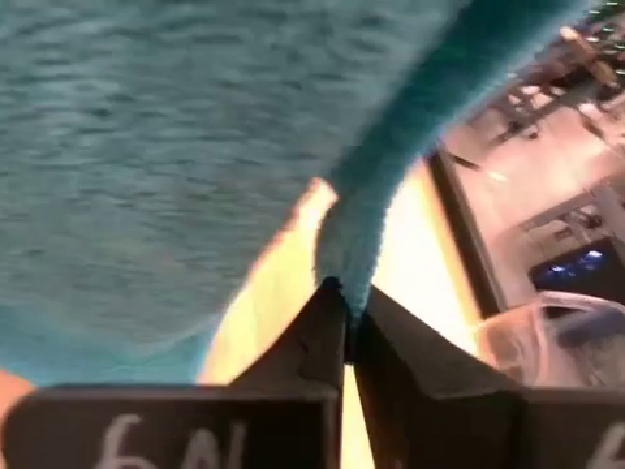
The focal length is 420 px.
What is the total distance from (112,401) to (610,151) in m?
3.999

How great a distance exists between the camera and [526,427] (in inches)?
1.40

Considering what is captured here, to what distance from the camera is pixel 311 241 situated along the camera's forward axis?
0.945ft

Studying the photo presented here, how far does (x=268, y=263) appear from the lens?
0.841ft

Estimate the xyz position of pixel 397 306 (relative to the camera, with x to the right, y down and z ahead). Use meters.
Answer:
(0.018, 0.015, 0.090)

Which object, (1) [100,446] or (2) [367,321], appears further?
(2) [367,321]

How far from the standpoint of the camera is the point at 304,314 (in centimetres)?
8.5

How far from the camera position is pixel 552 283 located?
8.501 ft

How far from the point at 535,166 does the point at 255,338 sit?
3.942m

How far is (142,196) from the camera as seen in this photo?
9.0cm

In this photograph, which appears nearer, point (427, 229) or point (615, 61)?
point (427, 229)

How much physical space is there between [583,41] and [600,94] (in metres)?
0.525

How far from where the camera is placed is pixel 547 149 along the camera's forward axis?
3.705 m

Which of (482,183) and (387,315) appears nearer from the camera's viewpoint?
(387,315)

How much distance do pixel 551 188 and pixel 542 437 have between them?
403.9 centimetres

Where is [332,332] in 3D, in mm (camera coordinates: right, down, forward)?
(4, 18, 77)

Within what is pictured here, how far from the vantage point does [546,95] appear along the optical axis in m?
3.345
